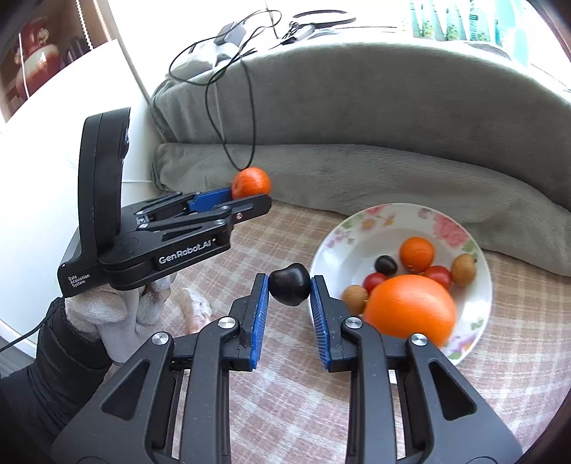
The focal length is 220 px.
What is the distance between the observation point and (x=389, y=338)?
0.229 feet

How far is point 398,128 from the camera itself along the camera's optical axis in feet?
0.661

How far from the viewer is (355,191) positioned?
243mm

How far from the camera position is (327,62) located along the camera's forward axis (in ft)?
0.599

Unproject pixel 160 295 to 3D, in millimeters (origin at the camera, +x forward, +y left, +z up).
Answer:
(158, 108, -59)

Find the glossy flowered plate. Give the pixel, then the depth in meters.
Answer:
(360, 228), 0.223 meters

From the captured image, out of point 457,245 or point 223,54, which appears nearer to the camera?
point 457,245

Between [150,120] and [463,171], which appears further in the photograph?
[150,120]

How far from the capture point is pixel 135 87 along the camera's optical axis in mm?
328

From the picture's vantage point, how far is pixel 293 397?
15.3 cm

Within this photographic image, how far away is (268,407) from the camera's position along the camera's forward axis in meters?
0.150

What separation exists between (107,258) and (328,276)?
17.9 cm

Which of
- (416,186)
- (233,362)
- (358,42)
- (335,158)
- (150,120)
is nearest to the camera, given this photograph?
(233,362)

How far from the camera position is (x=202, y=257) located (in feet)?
0.411

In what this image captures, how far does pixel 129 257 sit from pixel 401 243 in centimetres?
23.7

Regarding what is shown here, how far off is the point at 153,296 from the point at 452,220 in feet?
0.967

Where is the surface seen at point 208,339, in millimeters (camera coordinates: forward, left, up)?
(65, 27, -40)

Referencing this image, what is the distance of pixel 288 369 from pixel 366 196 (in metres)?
0.201
